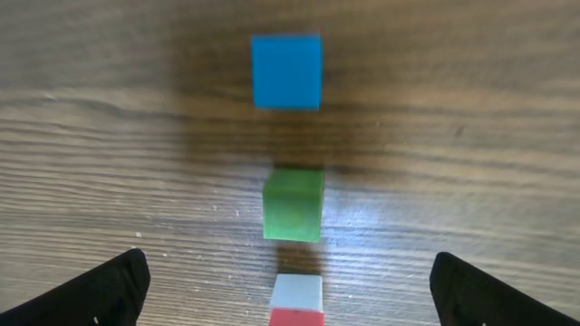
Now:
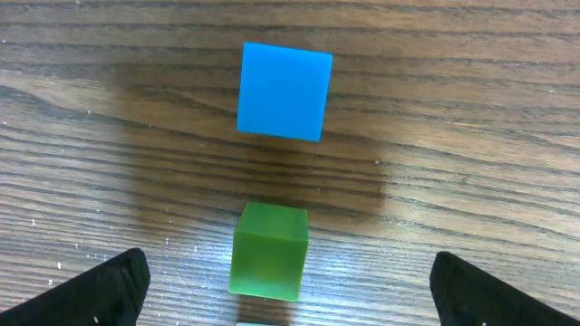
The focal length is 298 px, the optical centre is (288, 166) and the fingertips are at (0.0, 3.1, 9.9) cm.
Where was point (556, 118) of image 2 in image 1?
[539, 66]
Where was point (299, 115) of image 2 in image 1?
[300, 88]
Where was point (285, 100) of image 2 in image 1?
[288, 78]
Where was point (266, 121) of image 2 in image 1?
[276, 97]
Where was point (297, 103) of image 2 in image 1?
[298, 79]
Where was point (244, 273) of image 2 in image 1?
[274, 221]
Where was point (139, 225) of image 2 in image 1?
[192, 197]
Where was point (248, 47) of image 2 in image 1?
[255, 42]
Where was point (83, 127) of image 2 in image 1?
[146, 124]
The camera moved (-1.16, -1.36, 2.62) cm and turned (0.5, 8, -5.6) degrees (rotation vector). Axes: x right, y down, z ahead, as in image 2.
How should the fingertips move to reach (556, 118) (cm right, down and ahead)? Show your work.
In image 1: (539, 66)
Lens distortion: small
Corrected for the turn = (539, 66) rotated by (-0.5, -8, 5.6) degrees = (482, 99)
Parallax in x = 482 - 556 = -74 px
Pixels from centre = 482 - 288 = 194 px
Depth = (focal length * move right - pixels from centre * move ahead) / parallax = (298 * (-1.16) - 194 * 2.62) / (-74) = (-345.68 - 508.28) / (-74) = -853.96 / (-74) = 11.5 cm
Right of the camera: about 10.5 cm
Down from the camera: about -1.9 cm
From the fingertips = (right, down, depth) - fingertips = (10.5, -1.9, 11.5) - (0.0, 3.1, 9.9) = (10.5, -5.0, 1.6) cm
Would the fingertips close on that exact spot? no
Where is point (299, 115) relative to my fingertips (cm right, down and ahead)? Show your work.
In image 1: (300, 88)
Lens distortion: small
Corrected for the turn = (300, 88) rotated by (-0.5, -8, 5.6) degrees = (266, 90)
Parallax in x = 266 - 299 = -33 px
Pixels from centre = 266 - 288 = -22 px
Depth = (focal length * move right - pixels from centre * move ahead) / parallax = (298 * (-1.16) - (-22) * 2.62) / (-33) = (-345.68 - (-57.64)) / (-33) = -288.04 / (-33) = 8.7 cm
Right of the camera = (x - centre x) * depth / focal length = (299 - 288) * 8.7 / 298 = 0.3 cm
Down from the camera = (y - centre y) * depth / focal length = (115 - 166) * 8.7 / 298 = -1.5 cm
From the fingertips = (right, down, depth) - fingertips = (0.3, -1.5, 8.7) - (0.0, 3.1, 9.9) = (0.3, -4.6, -1.2) cm
Would the fingertips close on that exact spot? no
